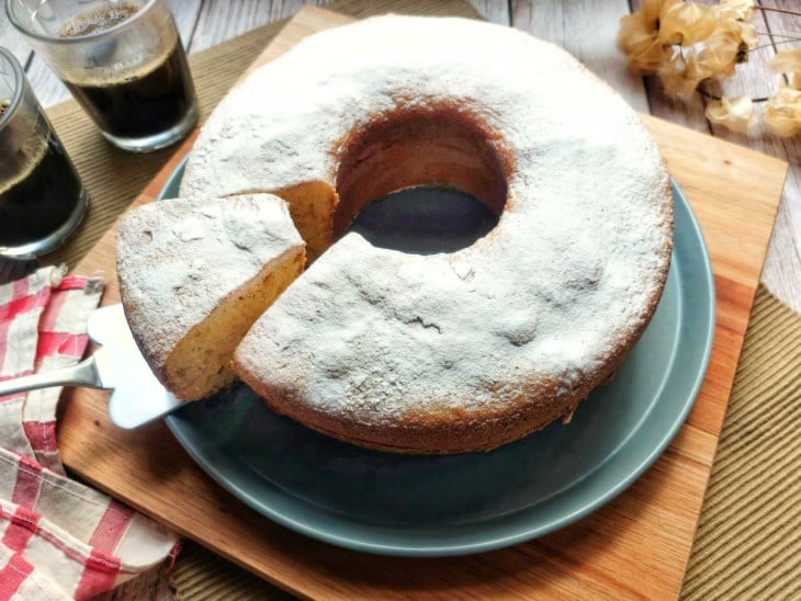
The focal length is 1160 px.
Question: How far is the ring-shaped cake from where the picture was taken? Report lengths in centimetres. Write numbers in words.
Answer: Fifty-three centimetres.

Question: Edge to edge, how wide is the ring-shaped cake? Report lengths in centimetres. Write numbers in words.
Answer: Twenty-two centimetres.

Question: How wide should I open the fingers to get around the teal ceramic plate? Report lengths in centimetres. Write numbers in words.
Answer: Twenty-four centimetres.

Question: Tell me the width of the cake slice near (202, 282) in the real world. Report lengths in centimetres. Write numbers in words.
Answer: Eight centimetres.

